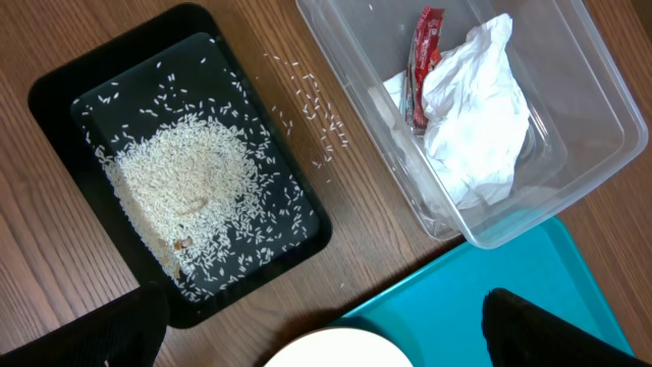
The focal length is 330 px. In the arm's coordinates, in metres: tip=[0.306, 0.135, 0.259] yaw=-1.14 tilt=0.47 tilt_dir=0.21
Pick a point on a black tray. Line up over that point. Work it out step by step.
Black tray: at (79, 80)
Where the gripper would land: (299, 217)
Offset right in the picture ≈ -0.220 m
Offset up in the picture ≈ 0.137 m
Picture right, in the arm's axes = (cos(yaw), sin(yaw)) = (cos(-1.14), sin(-1.14)) = (0.418, -0.909)
Picture up, in the arm's axes = (-sin(yaw), cos(yaw)) = (0.909, 0.418)
Move = offset right × picture right + offset up × picture up = -0.220 × (0.418, -0.909) + 0.137 × (0.909, 0.418) = (0.033, 0.257) m
Target = tip + move = (0.306, 0.135) + (0.033, 0.257) = (0.339, 0.392) m
Distance to move = √(0.033² + 0.257²) = 0.259 m
Lined up before the move (within 0.02 m)? 0.259 ≥ 0.02, so no
